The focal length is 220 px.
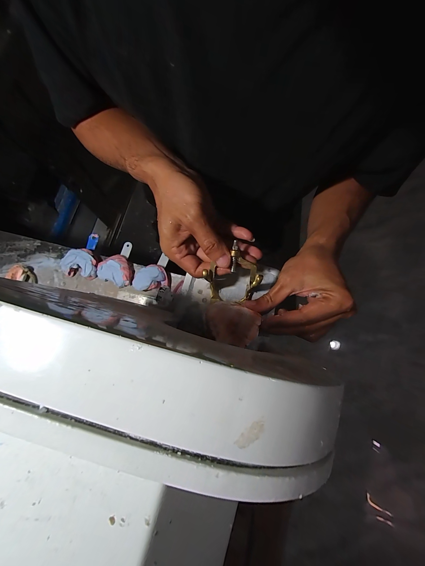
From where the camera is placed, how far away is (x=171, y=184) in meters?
0.227

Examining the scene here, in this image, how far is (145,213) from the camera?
1.475 metres

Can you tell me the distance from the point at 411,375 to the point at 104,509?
1.905 m

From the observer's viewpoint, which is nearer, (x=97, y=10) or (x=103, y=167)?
(x=97, y=10)

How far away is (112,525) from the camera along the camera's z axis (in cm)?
10.8

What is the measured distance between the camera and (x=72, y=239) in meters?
1.255

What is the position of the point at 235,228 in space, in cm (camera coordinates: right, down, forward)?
(2.6, -6.3, 25.7)

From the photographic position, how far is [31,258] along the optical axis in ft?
1.636

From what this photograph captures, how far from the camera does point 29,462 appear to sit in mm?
115

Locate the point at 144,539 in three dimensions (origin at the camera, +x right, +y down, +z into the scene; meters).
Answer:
(-0.033, 0.125, 0.107)

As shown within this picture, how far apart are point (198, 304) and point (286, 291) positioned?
114 millimetres

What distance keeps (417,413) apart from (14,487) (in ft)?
6.188

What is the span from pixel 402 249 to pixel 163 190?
2141 mm

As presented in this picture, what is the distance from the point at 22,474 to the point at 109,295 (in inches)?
15.45

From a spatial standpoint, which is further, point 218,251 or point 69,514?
point 218,251

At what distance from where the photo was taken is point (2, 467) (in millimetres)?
115

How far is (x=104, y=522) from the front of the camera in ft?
0.358

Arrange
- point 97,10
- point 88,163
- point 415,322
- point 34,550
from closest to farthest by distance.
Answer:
point 34,550, point 97,10, point 88,163, point 415,322

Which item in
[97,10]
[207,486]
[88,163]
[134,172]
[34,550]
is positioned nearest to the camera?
[207,486]

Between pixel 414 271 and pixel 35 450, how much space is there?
2.199 metres

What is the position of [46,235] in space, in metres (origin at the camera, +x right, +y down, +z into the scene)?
(-0.829, -0.239, 1.100)

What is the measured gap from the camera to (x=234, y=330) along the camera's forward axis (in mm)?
267

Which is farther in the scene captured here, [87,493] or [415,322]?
[415,322]
